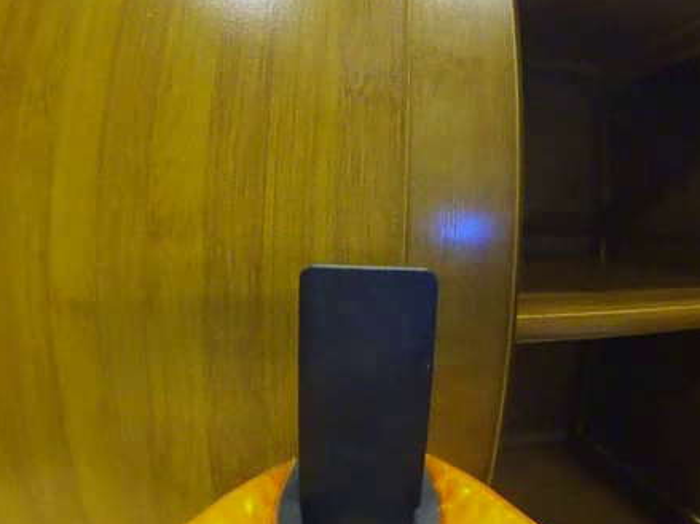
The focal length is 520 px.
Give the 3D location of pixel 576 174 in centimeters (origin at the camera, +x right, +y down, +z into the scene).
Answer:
(26.4, -11.3, 54.4)

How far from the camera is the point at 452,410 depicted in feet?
0.523

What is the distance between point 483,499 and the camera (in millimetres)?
116

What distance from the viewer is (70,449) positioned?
7.25 inches

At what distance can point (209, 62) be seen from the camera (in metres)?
0.150

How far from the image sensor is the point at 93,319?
0.175 meters

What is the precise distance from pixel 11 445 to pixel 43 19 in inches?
8.53

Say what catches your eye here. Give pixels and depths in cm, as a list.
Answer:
- dark flat handle (367, 384): 12.2 cm

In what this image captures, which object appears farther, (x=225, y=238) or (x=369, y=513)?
(x=225, y=238)

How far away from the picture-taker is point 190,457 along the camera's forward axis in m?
0.179

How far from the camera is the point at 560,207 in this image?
21.64 inches

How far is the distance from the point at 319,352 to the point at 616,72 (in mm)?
528

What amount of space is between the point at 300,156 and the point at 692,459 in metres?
0.469

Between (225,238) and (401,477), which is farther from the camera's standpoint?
(225,238)

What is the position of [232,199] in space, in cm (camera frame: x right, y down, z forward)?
(-3.9, -2.3, 16.4)

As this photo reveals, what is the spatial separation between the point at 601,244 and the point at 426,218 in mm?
482

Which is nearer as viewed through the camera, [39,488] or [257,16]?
[257,16]

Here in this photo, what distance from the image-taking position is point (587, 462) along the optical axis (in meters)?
0.525
